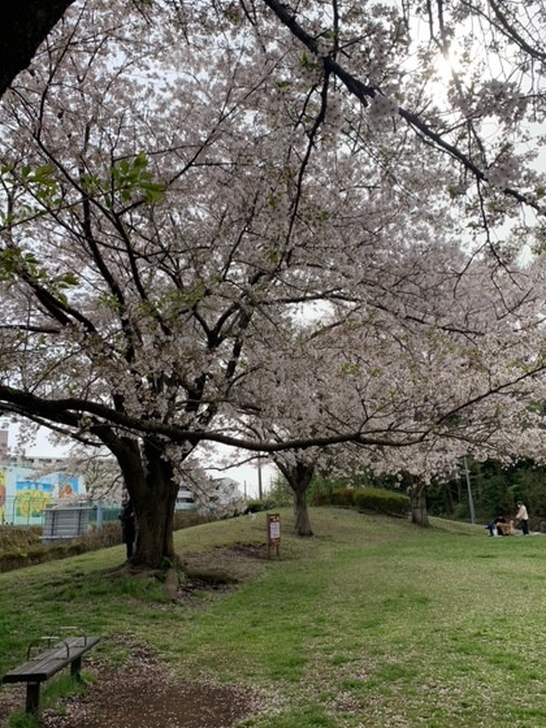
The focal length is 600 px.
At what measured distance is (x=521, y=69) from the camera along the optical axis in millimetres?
3026

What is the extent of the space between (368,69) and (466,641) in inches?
217

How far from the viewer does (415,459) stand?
11180 mm

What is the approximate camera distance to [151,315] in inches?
219

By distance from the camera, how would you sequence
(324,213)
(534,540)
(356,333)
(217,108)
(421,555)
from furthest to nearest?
(534,540), (421,555), (356,333), (217,108), (324,213)

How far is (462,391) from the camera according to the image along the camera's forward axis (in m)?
9.28

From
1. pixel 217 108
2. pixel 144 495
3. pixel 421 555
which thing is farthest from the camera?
pixel 421 555

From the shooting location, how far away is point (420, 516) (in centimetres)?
2398

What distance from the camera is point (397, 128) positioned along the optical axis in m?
3.30

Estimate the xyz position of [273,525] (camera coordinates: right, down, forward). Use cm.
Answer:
(1, 387, 1436)

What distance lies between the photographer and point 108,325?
31.3 feet

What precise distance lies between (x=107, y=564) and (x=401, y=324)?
8.16 m

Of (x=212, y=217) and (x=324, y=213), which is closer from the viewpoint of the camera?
(x=324, y=213)

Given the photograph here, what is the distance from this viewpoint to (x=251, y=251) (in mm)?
7186

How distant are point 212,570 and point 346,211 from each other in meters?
7.89

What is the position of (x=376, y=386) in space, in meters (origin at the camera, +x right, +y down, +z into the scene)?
(1.74, 0.39, 10.16)

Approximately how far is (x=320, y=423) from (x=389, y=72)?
7.10 m

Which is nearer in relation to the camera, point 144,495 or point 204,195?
point 204,195

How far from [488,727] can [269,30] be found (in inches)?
212

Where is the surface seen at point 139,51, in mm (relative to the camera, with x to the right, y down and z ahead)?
(-1501, -3517, 6836)

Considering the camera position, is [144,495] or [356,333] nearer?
[356,333]

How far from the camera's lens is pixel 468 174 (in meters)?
3.50

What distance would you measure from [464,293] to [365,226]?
2.11m
